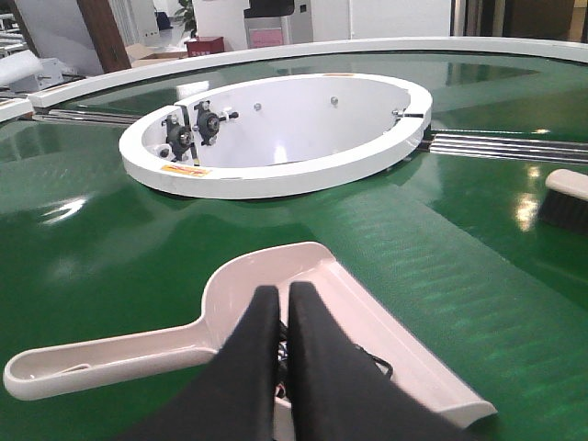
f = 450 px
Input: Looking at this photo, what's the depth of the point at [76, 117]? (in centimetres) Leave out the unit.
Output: 119.9
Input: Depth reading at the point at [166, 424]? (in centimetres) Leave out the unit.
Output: 6.7
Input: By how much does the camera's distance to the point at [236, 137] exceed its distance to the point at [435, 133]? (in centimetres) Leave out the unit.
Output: 34.9
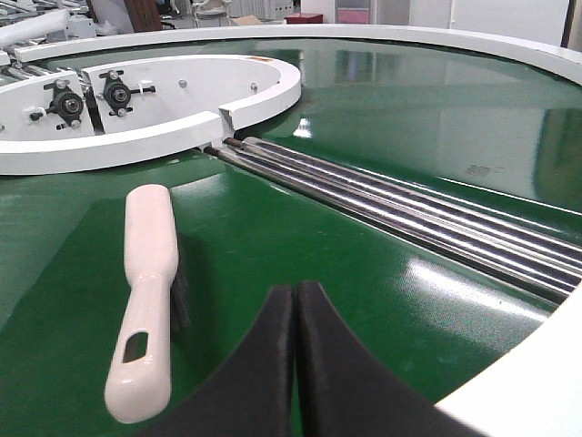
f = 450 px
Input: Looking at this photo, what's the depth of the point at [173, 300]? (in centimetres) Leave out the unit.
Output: 32.7
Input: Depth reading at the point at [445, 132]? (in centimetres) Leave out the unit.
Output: 66.0
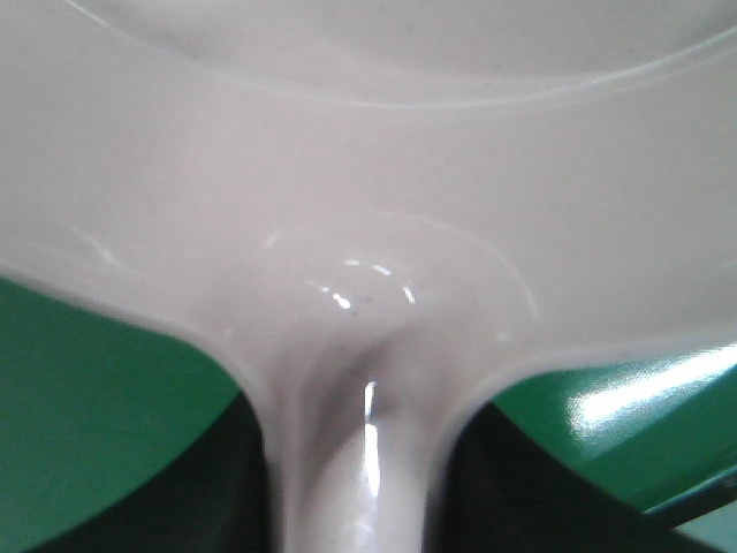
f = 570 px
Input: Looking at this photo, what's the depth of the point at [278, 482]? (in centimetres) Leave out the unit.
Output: 9.5
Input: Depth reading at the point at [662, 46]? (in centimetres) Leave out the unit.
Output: 11.2
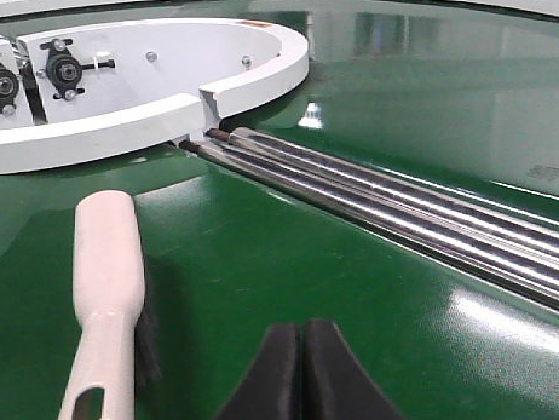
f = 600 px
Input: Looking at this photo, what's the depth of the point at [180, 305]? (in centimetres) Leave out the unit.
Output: 39.4
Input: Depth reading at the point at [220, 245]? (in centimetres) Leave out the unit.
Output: 45.8
